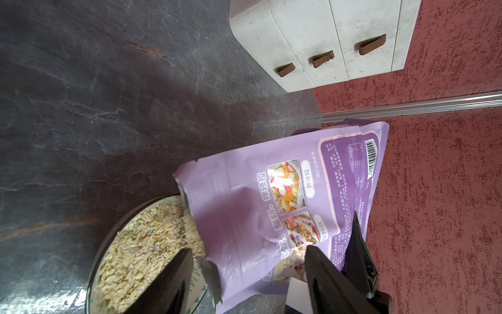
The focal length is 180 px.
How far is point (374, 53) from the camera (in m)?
0.318
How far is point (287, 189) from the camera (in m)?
0.150
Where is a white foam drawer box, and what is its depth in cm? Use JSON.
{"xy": [316, 43], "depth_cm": 30.4}
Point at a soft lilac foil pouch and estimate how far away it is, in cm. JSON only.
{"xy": [257, 220], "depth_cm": 13.1}
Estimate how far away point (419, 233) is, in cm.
58.2
